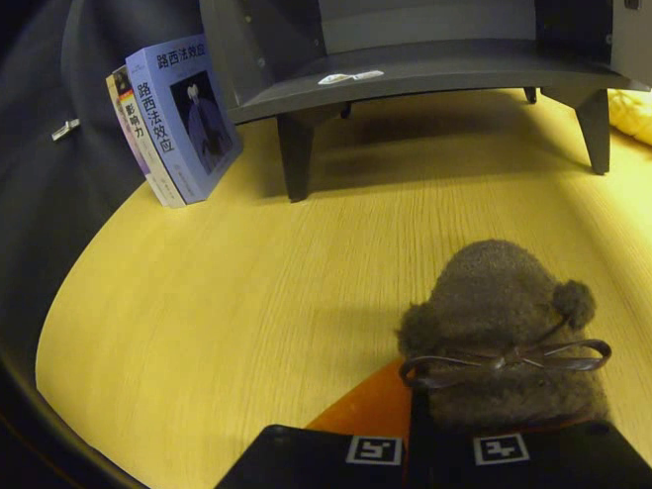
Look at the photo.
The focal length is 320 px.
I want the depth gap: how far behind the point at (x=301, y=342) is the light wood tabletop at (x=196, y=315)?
52 millimetres behind.
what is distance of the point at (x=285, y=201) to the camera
The point at (x=285, y=201) sits about 350 millimetres away.
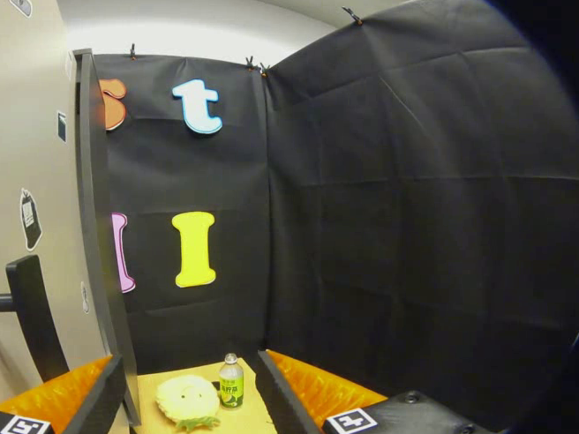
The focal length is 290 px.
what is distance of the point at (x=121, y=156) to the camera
The point at (x=121, y=156) sits about 814 millimetres away.
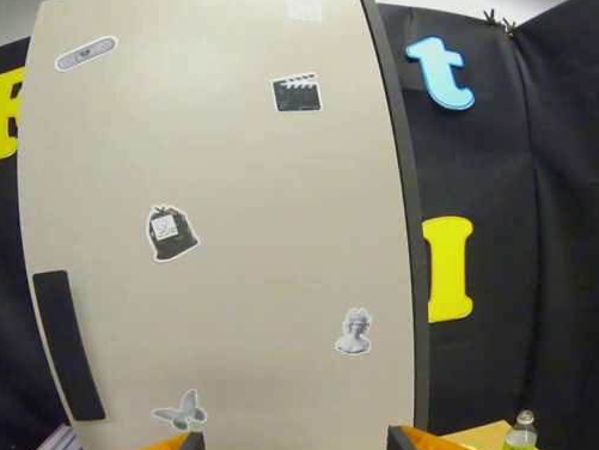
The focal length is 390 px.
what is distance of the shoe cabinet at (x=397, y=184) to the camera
The shoe cabinet at (x=397, y=184) sits about 355 millimetres away.
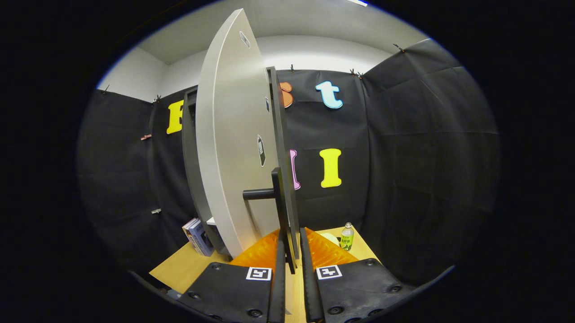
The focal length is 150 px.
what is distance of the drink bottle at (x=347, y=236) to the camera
The drink bottle at (x=347, y=236) sits about 557 millimetres away.
